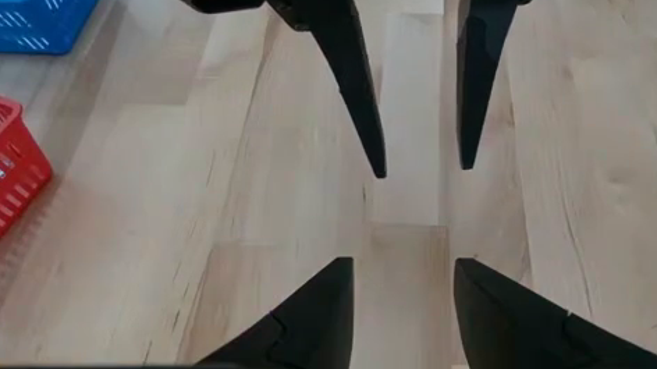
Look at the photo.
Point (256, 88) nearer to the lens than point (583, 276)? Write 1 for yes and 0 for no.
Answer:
0
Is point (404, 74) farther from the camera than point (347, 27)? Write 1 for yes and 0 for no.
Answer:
1
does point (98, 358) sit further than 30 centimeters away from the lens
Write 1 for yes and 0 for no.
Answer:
0
